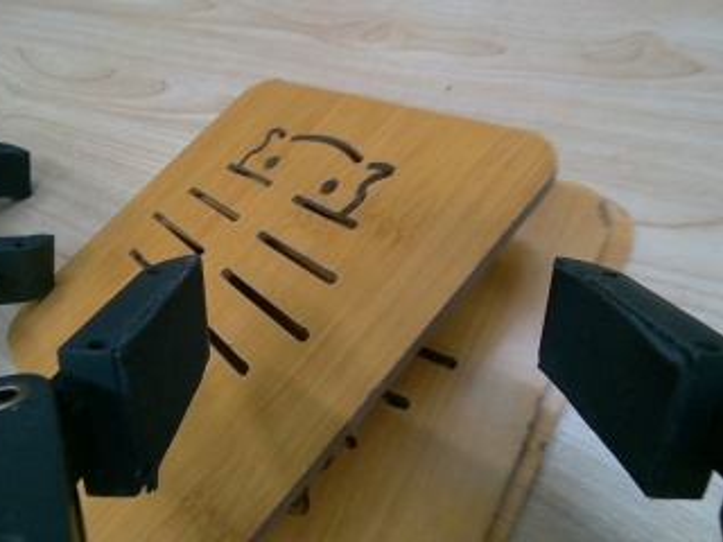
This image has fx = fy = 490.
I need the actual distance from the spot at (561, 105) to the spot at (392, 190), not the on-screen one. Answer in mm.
87 mm
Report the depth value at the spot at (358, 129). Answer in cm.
15 cm
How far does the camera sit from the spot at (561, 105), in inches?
7 in
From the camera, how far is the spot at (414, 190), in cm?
13 cm
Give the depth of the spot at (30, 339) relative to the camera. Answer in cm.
16 cm
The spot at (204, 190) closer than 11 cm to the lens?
no
